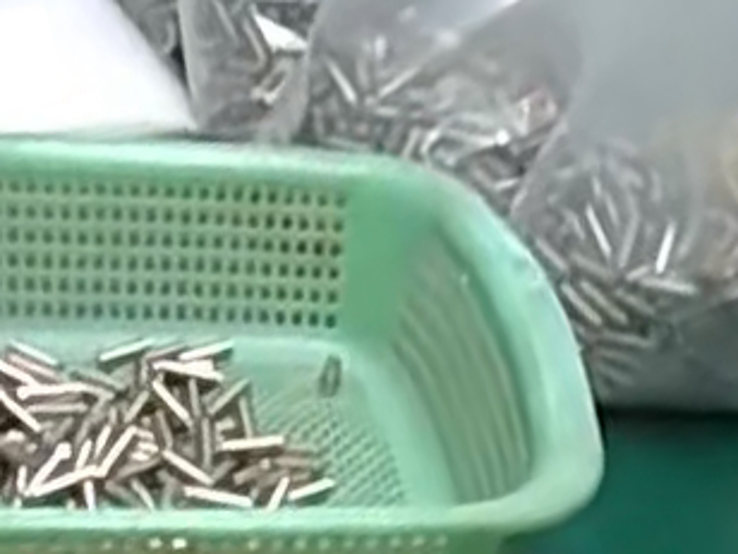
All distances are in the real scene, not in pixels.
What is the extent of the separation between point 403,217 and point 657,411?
0.12 meters

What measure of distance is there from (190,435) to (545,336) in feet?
0.44

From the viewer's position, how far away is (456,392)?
49.4cm

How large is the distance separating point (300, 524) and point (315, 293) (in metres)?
0.21

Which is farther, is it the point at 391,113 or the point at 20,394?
the point at 391,113

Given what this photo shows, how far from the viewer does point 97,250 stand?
0.56m

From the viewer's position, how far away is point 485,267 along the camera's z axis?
1.634 feet

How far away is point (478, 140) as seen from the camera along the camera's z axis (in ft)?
2.00

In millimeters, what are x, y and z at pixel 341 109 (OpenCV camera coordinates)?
(-11, -66, 607)

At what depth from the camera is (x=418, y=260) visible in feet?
1.79

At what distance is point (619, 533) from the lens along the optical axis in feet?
1.85

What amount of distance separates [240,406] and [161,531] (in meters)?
0.17

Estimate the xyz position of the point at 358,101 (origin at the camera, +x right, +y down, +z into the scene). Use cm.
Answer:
(-0.5, -6.9, 60.6)

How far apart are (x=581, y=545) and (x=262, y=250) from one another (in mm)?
160

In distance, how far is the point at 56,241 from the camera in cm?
55.2

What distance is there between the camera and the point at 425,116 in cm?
60.6

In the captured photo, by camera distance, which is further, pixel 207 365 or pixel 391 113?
pixel 391 113

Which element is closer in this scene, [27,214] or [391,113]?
[27,214]

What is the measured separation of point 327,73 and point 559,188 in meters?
0.11

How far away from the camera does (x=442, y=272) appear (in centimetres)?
53.4

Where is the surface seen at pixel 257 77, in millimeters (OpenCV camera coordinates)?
(-53, -94, 724)
